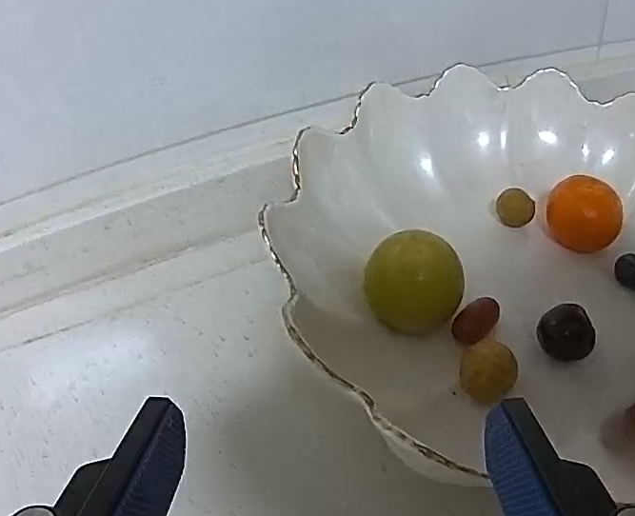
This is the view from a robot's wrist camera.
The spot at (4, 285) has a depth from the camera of 304 millimetres.
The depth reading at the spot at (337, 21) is 304 millimetres.
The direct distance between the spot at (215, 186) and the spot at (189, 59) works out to 75 millimetres.
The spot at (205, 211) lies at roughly 333 millimetres from the camera.
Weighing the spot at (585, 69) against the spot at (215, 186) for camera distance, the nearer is the spot at (215, 186).
